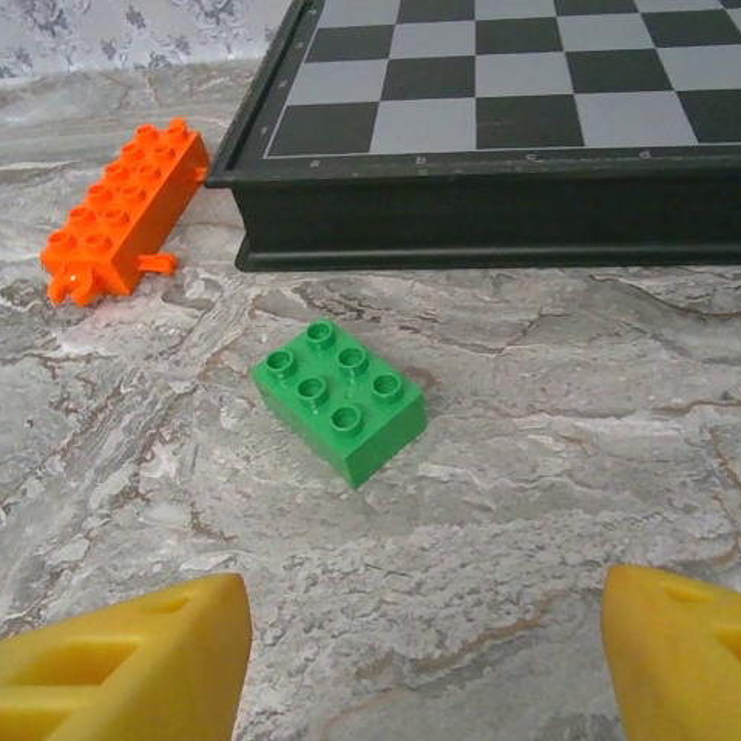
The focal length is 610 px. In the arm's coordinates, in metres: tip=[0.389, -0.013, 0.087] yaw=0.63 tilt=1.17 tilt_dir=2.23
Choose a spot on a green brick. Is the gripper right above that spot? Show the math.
Green brick: pixel (340, 399)
Going straight down, the gripper lands at: (446, 707)
Error right in the picture ≈ -0.028 m
Error up in the picture ≈ 0.081 m
Picture right, in the arm's axes = (cos(yaw), sin(yaw)) = (cos(0.63), sin(0.63)) = (0.808, 0.589)
Picture up, in the arm's axes = (-sin(yaw), cos(yaw)) = (-0.589, 0.808)
Move = error right × picture right + error up × picture up = -0.028 × (0.808, 0.589) + 0.081 × (-0.589, 0.808) = (-0.070, 0.049) m
New position = tip + move = (0.389, -0.013) + (-0.070, 0.049) = (0.319, 0.036) m
Distance to move = √((-0.070)² + 0.049²) = 0.085 m
Lined up (within 0.02 m)? 0.085 ≥ 0.02, so no
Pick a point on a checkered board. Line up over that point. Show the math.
Checkered board: pixel (587, 94)
Going straight down, the gripper lands at: (446, 707)
Error right in the picture ≈ 0.067 m
Error up in the picture ≈ 0.210 m
Picture right, in the arm's axes = (cos(yaw), sin(yaw)) = (cos(0.63), sin(0.63)) = (0.808, 0.589)
Picture up, in the arm's axes = (-sin(yaw), cos(yaw)) = (-0.589, 0.808)
Move = error right × picture right + error up × picture up = 0.067 × (0.808, 0.589) + 0.210 × (-0.589, 0.808) = (-0.070, 0.209) m
New position = tip + move = (0.389, -0.013) + (-0.070, 0.209) = (0.319, 0.196) m
Distance to move = √((-0.070)² + 0.209²) = 0.220 m
Already lined up (within 0.02 m)? 0.220 ≥ 0.02, so no
